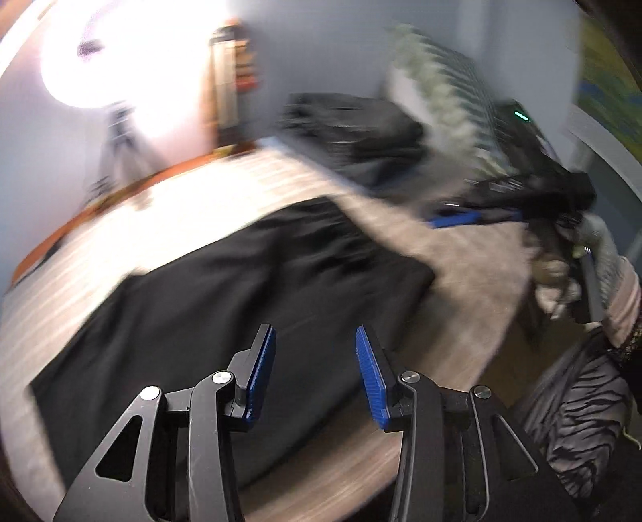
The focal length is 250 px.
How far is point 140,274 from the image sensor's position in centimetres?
22.5

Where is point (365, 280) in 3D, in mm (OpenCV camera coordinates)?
(52, 14, 256)

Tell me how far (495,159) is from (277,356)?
753mm

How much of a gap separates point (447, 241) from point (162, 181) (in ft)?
1.706

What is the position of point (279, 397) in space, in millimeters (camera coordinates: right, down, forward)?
(-30, 104, 176)

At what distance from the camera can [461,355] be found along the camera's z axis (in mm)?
211

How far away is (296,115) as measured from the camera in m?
0.380

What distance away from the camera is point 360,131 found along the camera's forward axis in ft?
1.062

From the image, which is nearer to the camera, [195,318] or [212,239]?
[195,318]

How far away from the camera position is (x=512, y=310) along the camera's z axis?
25.0 cm

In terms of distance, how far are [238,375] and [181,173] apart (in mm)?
485

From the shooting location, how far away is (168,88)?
33.2cm

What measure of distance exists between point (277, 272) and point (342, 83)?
666 millimetres

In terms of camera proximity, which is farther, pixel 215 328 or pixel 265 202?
pixel 265 202

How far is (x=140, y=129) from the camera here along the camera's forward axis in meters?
0.351

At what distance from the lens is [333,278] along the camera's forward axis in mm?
261

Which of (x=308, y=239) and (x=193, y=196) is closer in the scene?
(x=308, y=239)

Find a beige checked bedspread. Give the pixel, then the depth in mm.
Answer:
[461,281], 275 mm
